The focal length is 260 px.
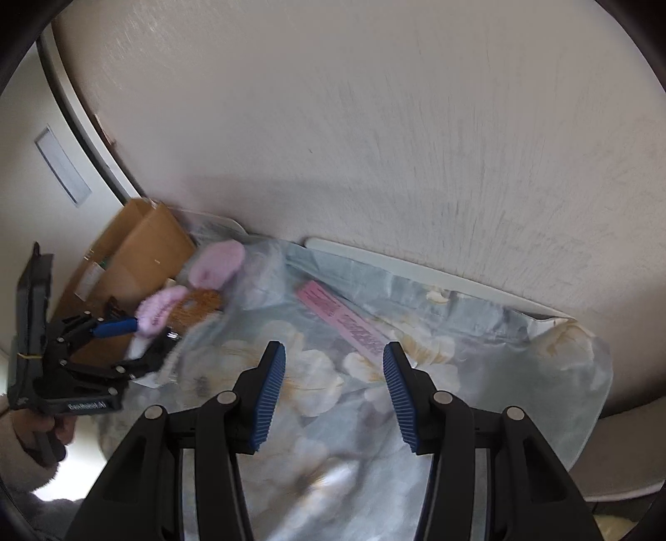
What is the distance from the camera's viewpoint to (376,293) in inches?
8.32

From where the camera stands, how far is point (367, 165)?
157 millimetres

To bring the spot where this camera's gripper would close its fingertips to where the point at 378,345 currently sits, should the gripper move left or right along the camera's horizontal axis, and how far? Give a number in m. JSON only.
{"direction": "right", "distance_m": 0.033}

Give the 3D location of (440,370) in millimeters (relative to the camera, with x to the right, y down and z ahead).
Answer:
(76, 65, 165)

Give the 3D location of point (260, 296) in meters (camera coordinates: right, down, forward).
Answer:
(-0.069, 0.015, 0.236)

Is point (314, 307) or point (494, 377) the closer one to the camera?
point (494, 377)

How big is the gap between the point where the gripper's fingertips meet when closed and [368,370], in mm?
63

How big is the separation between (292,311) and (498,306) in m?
0.174

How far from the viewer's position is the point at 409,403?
0.235 feet

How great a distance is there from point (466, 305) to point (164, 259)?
13.71 inches

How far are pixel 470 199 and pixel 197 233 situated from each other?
0.337 meters

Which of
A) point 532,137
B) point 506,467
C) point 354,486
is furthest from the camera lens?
point 354,486

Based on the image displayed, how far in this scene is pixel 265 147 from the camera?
0.184 meters

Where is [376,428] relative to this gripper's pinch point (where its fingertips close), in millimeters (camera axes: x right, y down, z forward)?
(28, 65, 23)

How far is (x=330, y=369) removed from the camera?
18.4cm

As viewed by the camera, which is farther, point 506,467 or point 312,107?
point 312,107

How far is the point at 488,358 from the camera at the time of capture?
15.9 cm

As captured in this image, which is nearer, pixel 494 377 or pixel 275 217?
pixel 494 377

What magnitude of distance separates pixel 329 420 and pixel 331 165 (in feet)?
0.601

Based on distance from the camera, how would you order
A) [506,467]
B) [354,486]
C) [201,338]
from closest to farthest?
1. [506,467]
2. [354,486]
3. [201,338]

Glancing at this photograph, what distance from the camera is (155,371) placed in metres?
0.199

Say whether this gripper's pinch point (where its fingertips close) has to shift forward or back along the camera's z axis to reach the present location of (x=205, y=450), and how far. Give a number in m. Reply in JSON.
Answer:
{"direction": "back", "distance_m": 0.080}

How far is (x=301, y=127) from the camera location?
15.5cm

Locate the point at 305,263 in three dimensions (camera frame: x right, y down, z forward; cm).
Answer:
(-2.7, -1.6, 24.6)

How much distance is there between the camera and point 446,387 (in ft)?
0.515

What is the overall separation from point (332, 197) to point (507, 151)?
134mm
